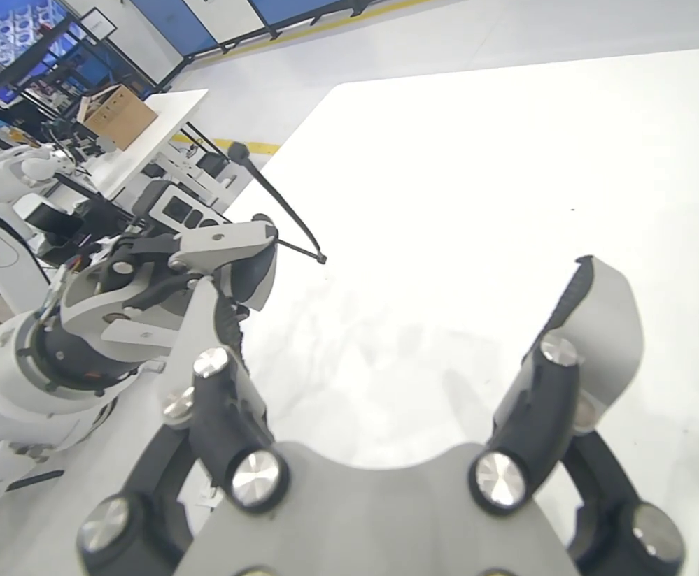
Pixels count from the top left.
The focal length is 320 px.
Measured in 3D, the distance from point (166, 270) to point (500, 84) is 43.2 cm.
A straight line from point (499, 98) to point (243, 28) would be 419.9 cm long.
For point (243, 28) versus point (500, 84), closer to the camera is point (500, 84).
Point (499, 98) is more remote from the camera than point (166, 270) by 15.6 cm.
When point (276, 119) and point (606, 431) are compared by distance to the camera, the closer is point (606, 431).
